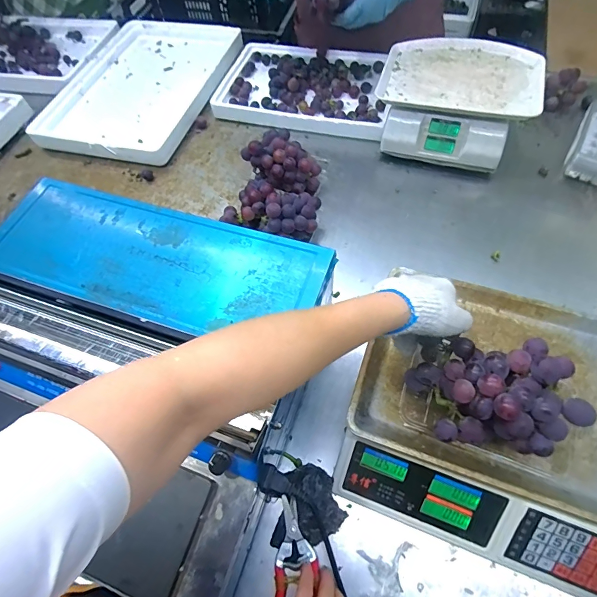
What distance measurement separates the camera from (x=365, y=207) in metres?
0.77

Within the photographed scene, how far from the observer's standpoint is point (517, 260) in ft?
2.24

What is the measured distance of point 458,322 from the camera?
37.0 cm

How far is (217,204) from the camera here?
811 millimetres

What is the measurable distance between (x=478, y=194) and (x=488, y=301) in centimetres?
35.3

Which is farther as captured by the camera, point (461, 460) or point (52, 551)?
point (461, 460)

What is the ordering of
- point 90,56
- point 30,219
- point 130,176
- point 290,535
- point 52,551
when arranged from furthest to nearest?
1. point 90,56
2. point 130,176
3. point 30,219
4. point 290,535
5. point 52,551

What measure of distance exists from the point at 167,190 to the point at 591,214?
870 mm

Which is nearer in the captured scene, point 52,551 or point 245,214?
point 52,551

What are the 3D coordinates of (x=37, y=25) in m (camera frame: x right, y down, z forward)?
(-0.885, -0.927, 1.288)

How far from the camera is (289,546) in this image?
1.568ft

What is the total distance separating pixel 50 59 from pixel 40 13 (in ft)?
0.78

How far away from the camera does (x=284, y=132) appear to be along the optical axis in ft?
2.63

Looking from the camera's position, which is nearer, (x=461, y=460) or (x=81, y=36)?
(x=461, y=460)

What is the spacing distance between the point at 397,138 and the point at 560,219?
35.3 centimetres

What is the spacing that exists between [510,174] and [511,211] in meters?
0.10

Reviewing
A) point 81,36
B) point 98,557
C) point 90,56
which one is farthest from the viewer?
point 81,36

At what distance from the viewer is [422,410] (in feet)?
1.50

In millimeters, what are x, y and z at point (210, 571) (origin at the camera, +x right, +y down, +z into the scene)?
(-93, 287, 399)

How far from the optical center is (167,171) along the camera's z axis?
0.88m

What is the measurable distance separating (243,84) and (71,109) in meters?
0.46

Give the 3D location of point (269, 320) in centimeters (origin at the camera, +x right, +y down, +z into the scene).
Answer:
(-2.1, 1.7, 28.4)

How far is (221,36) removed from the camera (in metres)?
1.10
